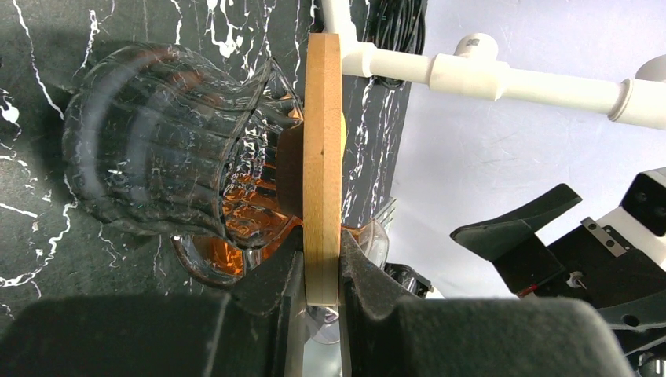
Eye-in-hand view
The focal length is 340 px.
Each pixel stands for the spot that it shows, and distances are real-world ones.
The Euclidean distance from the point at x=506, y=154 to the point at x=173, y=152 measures 69 centimeters.
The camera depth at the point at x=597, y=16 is 56 centimeters.
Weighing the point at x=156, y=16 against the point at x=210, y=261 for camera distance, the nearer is the point at x=156, y=16.
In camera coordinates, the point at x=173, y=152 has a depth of 14 centimeters.
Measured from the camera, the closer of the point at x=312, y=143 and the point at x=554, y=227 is the point at x=312, y=143.
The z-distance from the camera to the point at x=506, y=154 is 68 centimeters.
